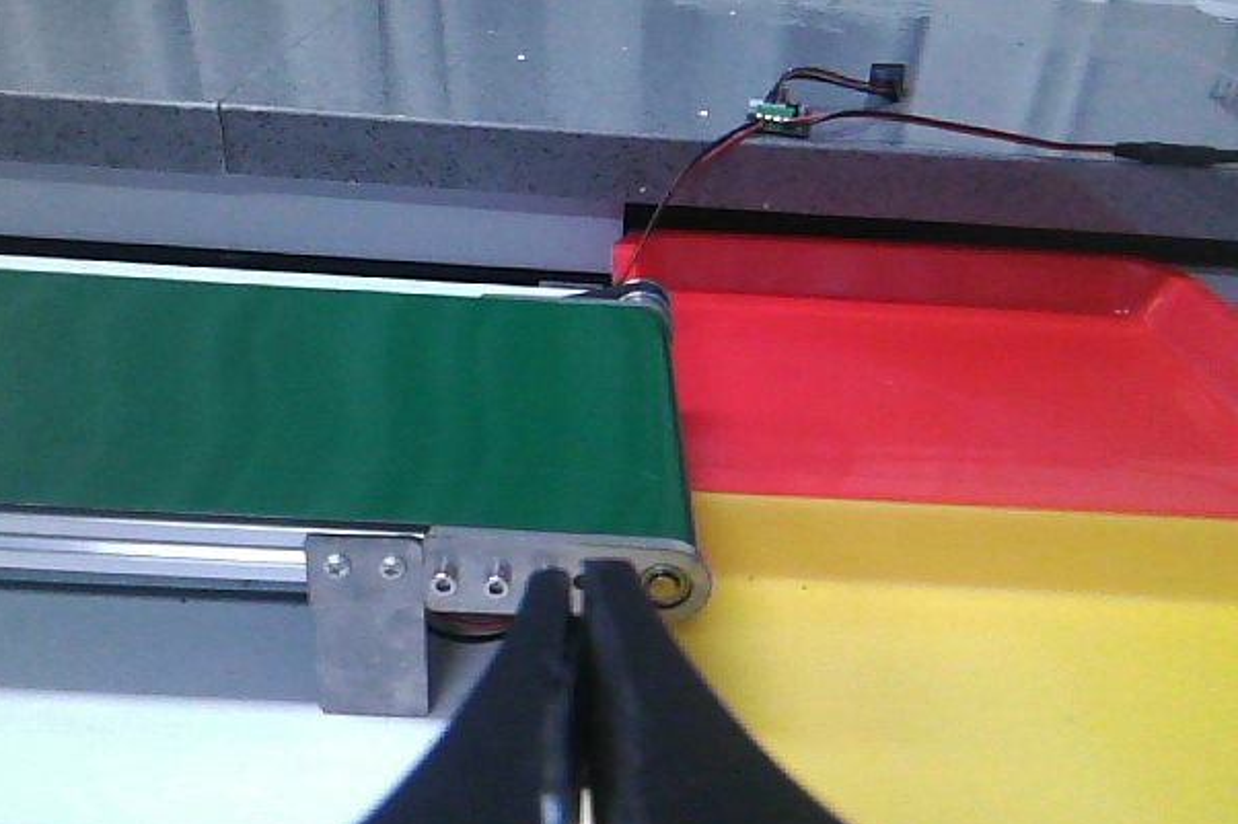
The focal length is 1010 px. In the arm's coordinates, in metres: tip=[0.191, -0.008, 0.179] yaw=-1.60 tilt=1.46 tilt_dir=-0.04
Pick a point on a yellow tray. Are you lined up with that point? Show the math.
Yellow tray: at (994, 662)
Spot straight below the gripper: below the picture
Gap right in the picture ≈ 0.143 m
Gap up in the picture ≈ 0.173 m
Picture right, in the arm's axes = (cos(yaw), sin(yaw)) = (cos(-1.60), sin(-1.60)) = (-0.029, -1.000)
Picture up, in the arm's axes = (-sin(yaw), cos(yaw)) = (1.000, -0.029)
Move = gap right · picture right + gap up · picture up = 0.143 · (-0.029, -1.000) + 0.173 · (1.000, -0.029) = (0.169, -0.148) m
Goal = tip + move = (0.191, -0.008) + (0.169, -0.148) = (0.360, -0.156) m
Length of the move = √(0.169² + (-0.148)²) = 0.225 m
Lined up (within 0.02 m)? 0.225 ≥ 0.02, so no
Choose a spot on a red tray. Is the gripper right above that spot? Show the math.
Red tray: at (909, 395)
Spot straight below the gripper: below the picture
Gap right in the picture ≈ 0.166 m
Gap up in the picture ≈ 0.349 m
Picture right, in the arm's axes = (cos(yaw), sin(yaw)) = (cos(-1.60), sin(-1.60)) = (-0.029, -1.000)
Picture up, in the arm's axes = (-sin(yaw), cos(yaw)) = (1.000, -0.029)
Move = gap right · picture right + gap up · picture up = 0.166 · (-0.029, -1.000) + 0.349 · (1.000, -0.029) = (0.344, -0.176) m
Goal = tip + move = (0.191, -0.008) + (0.344, -0.176) = (0.535, -0.184) m
Length of the move = √(0.344² + (-0.176)²) = 0.386 m
Lined up (within 0.02 m)? 0.386 ≥ 0.02, so no
